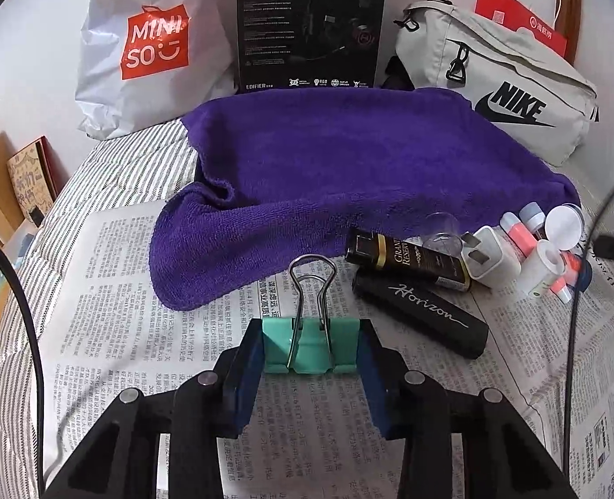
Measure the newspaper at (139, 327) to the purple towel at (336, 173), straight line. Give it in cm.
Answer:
17.3 centimeters
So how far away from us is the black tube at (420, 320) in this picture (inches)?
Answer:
4.7 inches
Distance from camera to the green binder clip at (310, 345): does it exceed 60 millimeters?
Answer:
yes
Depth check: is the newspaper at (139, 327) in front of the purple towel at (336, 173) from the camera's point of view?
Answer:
yes
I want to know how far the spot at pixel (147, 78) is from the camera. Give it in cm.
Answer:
23.4 centimeters
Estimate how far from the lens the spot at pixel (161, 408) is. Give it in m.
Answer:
0.062 meters
